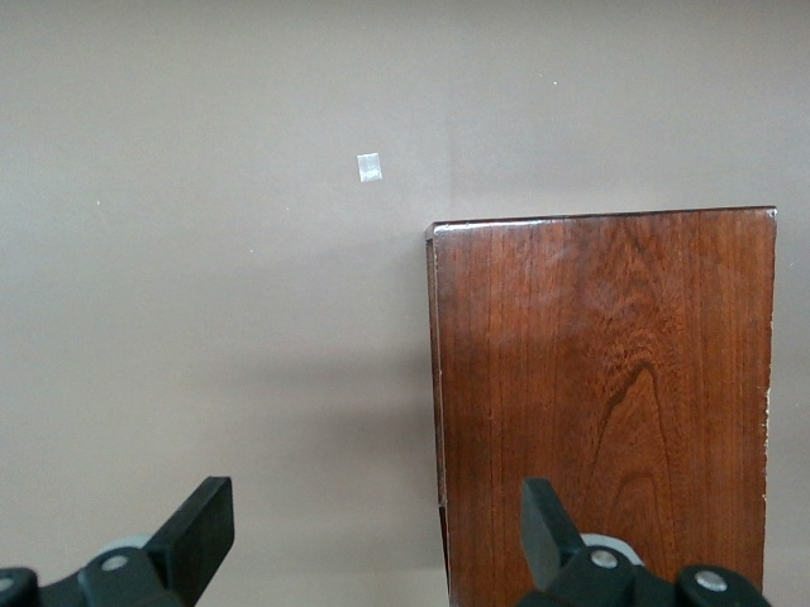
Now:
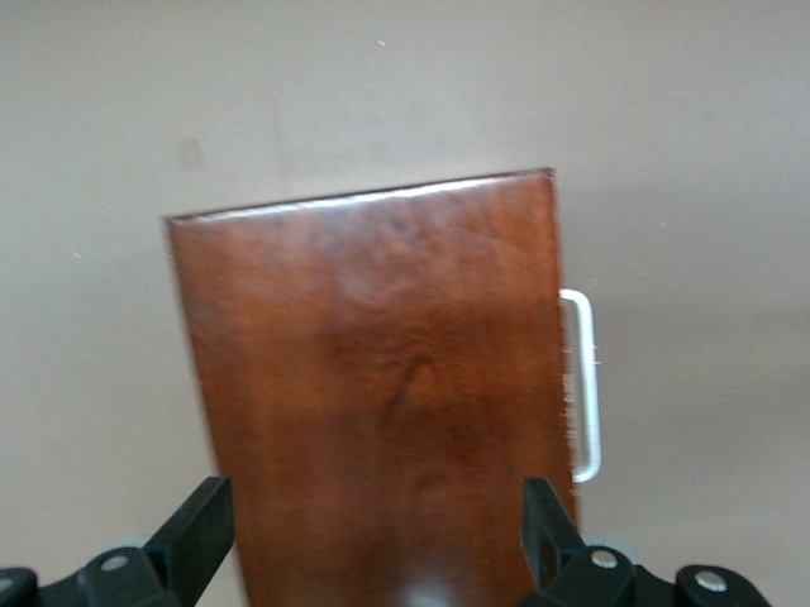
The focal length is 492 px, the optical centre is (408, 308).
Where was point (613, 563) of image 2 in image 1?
on the gripper
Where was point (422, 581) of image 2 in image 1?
hidden
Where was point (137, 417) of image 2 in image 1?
[285, 408]
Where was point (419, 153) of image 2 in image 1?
[579, 183]
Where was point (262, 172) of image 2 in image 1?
[434, 189]
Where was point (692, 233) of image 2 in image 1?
out of view
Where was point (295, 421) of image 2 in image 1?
[524, 413]
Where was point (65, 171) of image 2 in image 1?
[252, 174]
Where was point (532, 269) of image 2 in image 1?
[749, 293]
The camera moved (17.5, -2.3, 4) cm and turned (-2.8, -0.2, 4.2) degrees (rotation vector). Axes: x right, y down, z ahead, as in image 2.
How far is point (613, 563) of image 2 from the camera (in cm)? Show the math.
Same point in image 1: it moves with the camera, so can't triangulate
Depth by eye ≈ 10.1 cm
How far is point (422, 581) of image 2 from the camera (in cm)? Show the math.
Same point in image 1: hidden, so can't triangulate
Depth by eye ≈ 36.6 cm
